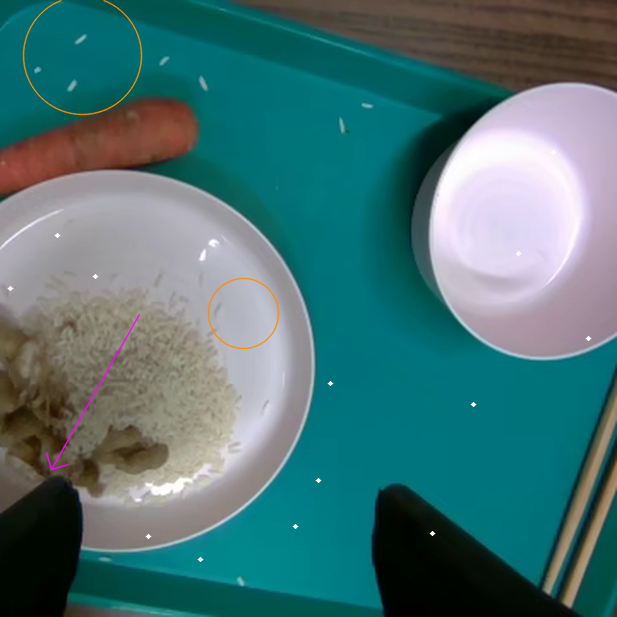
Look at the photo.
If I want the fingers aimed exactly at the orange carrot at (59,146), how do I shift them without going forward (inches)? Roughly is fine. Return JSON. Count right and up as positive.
{"right_in": -3, "up_in": 1}
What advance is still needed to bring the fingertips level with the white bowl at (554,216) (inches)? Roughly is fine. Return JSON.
{"answer_in": 8}
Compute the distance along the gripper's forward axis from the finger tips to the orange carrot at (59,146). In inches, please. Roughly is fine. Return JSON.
{"answer_in": 7}
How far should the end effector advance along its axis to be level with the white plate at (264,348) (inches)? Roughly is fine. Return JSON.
{"answer_in": 7}
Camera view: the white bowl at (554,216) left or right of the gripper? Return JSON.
{"answer": "right"}
